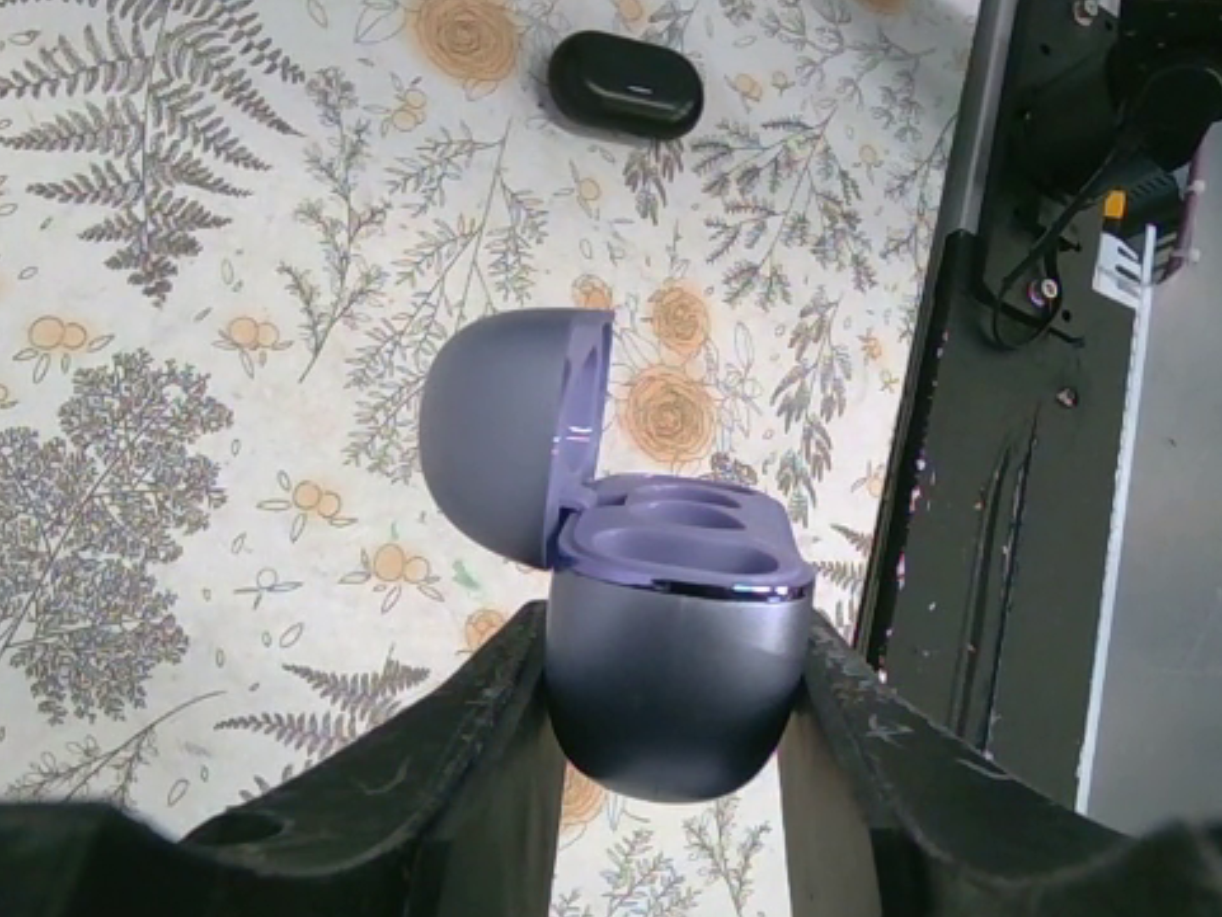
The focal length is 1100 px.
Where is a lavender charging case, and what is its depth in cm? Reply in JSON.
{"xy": [684, 580], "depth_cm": 10.7}
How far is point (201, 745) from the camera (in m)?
0.352
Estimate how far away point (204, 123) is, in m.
0.383
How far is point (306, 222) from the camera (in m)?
0.394
